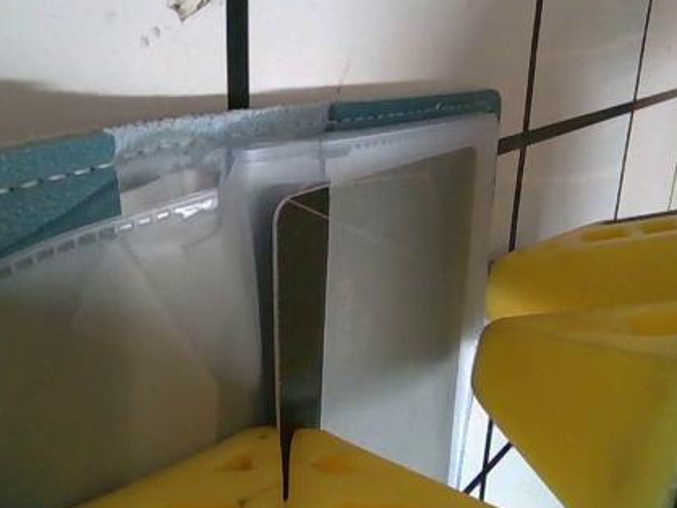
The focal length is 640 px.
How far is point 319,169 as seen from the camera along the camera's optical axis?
89 mm

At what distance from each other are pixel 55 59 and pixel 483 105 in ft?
0.312

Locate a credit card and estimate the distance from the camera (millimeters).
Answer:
(399, 292), 113 millimeters

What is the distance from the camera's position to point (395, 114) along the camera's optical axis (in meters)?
0.108

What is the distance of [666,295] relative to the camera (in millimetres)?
149

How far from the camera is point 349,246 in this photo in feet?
0.321

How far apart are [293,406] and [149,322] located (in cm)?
2.9

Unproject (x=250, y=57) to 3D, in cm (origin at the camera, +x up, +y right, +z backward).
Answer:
(2.6, -1.2, -8.3)

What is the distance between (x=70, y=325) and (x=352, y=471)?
0.038 metres

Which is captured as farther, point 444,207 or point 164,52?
point 444,207

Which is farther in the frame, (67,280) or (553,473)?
(553,473)

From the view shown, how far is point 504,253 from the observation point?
17.1 centimetres

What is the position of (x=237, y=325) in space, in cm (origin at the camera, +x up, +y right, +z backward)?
(-1.0, -1.3, -8.4)

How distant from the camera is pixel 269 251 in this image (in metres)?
0.085

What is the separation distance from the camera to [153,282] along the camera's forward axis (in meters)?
0.073

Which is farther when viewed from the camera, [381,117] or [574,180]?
[574,180]

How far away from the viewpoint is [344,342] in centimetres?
10.2

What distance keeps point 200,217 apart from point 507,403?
2.66 inches
